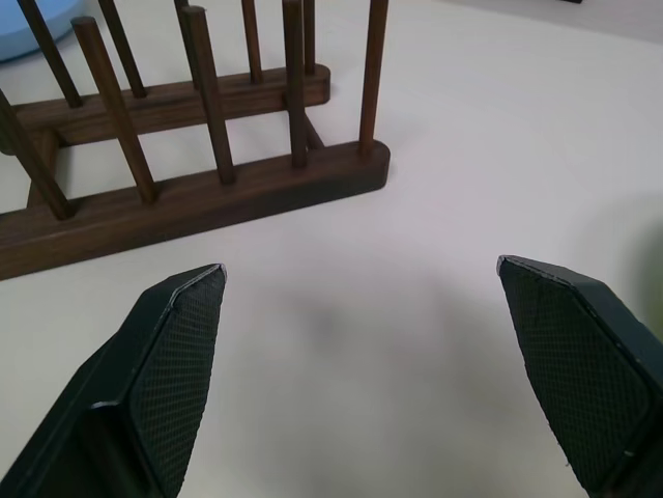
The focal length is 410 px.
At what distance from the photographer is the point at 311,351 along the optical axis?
163 millimetres

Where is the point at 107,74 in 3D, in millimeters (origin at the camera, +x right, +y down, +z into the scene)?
(-85, -68, 157)

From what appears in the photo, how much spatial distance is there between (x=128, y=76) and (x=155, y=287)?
0.231 meters

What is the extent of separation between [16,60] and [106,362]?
0.392 metres

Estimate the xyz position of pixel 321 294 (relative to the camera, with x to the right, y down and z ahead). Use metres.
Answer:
(-0.002, 0.020, 0.183)

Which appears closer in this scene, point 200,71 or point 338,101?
point 200,71

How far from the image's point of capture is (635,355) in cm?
6.0

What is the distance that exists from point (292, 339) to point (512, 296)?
93mm

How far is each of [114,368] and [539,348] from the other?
7.9 cm

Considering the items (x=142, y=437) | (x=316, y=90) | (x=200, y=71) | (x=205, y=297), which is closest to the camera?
(x=142, y=437)

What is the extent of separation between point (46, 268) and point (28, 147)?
0.058 meters

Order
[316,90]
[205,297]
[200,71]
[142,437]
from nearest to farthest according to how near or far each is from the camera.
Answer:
[142,437] → [205,297] → [200,71] → [316,90]

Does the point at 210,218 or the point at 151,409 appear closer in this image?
the point at 151,409

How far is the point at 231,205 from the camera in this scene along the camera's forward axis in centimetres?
20.7

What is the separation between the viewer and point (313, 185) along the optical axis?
0.213m

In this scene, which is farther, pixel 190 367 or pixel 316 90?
pixel 316 90

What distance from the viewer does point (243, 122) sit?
0.286 meters

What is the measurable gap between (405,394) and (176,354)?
10.1 centimetres

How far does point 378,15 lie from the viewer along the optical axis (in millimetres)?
174

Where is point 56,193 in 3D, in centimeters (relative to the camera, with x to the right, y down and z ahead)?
(-12.0, -2.5, 18.0)

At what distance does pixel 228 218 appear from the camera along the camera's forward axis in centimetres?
21.1

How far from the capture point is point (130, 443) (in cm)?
5.9

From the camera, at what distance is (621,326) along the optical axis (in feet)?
0.215
